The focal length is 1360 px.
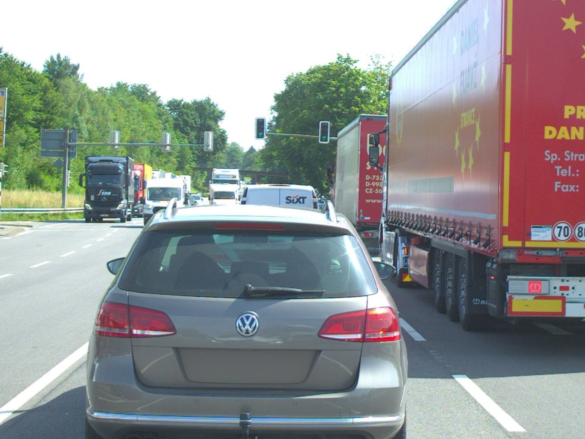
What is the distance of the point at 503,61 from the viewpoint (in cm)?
1340

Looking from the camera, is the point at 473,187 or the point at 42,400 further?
the point at 473,187

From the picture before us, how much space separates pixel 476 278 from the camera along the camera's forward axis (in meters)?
15.9

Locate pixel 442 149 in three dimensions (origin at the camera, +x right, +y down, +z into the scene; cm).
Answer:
(209, -96, 1889)

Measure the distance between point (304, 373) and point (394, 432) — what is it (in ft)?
1.72

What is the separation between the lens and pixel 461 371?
12358 mm

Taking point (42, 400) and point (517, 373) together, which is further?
point (517, 373)

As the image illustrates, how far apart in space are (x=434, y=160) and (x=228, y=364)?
1384 cm

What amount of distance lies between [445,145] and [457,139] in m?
1.61

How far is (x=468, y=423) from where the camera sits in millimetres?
9353

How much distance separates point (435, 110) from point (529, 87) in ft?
25.0

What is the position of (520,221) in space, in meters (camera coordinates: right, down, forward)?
(2.16, 0.02, 12.85)

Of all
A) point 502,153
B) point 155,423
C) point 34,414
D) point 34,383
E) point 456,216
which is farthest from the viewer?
point 456,216

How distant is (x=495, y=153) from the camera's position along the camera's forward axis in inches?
549

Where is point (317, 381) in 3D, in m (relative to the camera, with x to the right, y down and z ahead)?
(0.12, 0.79, 6.66)

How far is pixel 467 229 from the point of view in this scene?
635 inches

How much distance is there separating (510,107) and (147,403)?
7290 mm

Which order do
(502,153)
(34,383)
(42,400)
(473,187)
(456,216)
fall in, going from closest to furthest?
(42,400), (34,383), (502,153), (473,187), (456,216)

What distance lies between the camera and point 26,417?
368 inches

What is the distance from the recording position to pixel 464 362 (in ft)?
42.4

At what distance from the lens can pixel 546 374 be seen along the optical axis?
1239 cm

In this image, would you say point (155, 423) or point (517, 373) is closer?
point (155, 423)

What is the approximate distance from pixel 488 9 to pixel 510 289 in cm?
338
